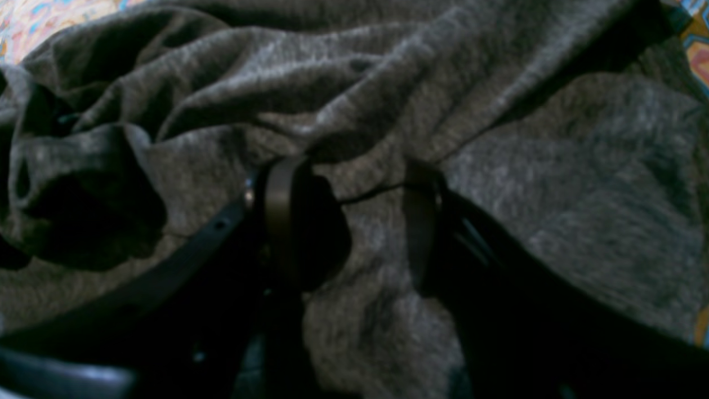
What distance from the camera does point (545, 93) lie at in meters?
0.128

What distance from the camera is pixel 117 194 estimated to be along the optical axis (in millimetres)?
116

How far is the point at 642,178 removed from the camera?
113 mm

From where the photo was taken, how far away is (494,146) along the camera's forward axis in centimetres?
12.8

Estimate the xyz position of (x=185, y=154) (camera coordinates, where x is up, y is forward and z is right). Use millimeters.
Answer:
(17, 114, -63)

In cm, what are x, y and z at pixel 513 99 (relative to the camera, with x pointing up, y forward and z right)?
(4.1, 12.7, 6.5)

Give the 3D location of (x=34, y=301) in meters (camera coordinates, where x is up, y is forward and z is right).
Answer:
(-0.042, 0.123, -0.132)

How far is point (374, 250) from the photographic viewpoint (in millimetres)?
108

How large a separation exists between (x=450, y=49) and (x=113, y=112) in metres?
0.144

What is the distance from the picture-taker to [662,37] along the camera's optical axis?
0.130 m

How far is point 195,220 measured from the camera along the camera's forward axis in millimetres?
117

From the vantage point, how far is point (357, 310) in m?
0.100

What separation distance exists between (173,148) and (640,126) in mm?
177

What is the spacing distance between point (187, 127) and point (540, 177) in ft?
0.460

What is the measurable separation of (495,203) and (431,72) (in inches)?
2.28

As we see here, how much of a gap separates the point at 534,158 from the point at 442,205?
59mm

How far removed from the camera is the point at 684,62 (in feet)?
0.414

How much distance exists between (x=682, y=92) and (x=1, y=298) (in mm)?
288
